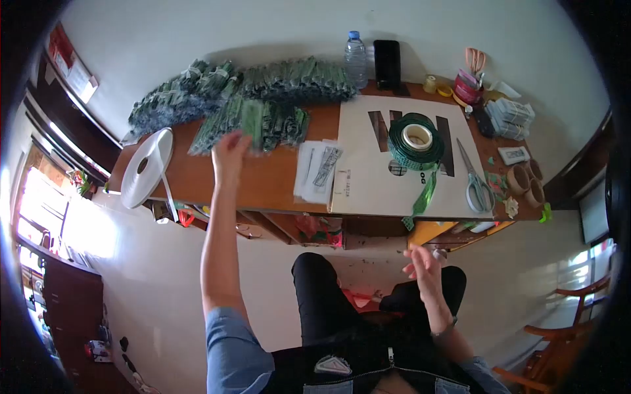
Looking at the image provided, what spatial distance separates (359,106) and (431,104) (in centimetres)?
23.8

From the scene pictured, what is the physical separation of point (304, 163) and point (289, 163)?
0.144 feet

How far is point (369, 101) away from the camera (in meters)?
0.541

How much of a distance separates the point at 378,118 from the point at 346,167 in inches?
7.31

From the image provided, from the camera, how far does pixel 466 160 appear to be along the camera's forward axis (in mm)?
405

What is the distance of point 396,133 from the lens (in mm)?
440

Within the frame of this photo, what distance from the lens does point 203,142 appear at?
530 mm

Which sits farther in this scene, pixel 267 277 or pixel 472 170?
pixel 267 277

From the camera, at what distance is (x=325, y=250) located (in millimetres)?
1114

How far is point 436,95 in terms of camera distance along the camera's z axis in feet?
1.698

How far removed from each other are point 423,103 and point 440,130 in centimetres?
11.6

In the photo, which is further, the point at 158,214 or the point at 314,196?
the point at 158,214

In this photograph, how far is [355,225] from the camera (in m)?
1.102

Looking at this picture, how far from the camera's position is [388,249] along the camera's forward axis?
1.089 m

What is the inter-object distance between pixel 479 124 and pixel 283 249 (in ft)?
3.735

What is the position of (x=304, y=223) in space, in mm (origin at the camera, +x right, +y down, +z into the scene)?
(-47, 139, 908)

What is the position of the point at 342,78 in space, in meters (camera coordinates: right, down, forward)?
(0.083, -0.335, 0.524)

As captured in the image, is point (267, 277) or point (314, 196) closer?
point (314, 196)

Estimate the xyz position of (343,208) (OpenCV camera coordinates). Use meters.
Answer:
(0.061, 0.034, 0.417)

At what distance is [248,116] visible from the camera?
0.408 meters

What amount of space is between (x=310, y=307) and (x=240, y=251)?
0.619m
